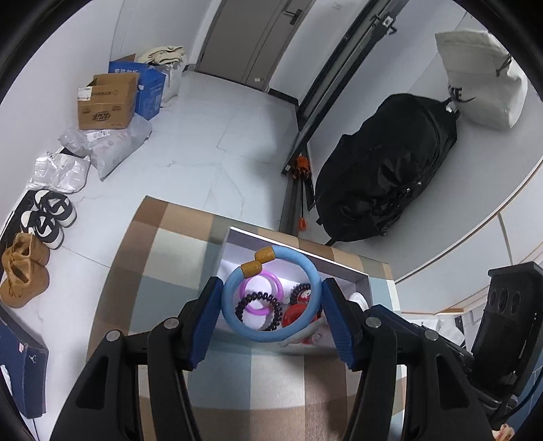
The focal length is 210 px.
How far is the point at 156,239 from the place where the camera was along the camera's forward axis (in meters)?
0.217

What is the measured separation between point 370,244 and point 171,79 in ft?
4.509

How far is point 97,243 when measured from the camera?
0.522 m

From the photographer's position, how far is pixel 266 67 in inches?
67.74

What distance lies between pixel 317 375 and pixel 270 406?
0.069 meters

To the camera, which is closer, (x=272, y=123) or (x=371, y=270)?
(x=371, y=270)

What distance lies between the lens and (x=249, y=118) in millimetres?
1398

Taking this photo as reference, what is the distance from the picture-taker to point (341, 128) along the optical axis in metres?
0.922

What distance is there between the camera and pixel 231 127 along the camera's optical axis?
48.29 inches

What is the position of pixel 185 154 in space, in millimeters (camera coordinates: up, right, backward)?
(377, -419, -922)

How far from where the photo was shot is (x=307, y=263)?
0.399ft

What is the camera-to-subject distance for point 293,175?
3.605ft

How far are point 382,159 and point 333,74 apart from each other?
1.584m

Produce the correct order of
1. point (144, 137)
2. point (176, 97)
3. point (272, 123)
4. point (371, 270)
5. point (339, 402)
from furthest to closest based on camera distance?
point (272, 123)
point (176, 97)
point (144, 137)
point (371, 270)
point (339, 402)

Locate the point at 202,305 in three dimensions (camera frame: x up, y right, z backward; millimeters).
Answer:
(-33, -31, -85)

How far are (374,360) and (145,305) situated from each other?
20.1 cm

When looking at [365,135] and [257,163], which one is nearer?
[365,135]

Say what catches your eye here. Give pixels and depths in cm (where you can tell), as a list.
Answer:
- dark coiled hair tie (261, 310)
- light blue bangle (271, 294)
- black backpack (384, 170): 39.0 cm
- open grey box (360, 276): 24.3 cm
- checked worktop (162, 271): 20.1 cm
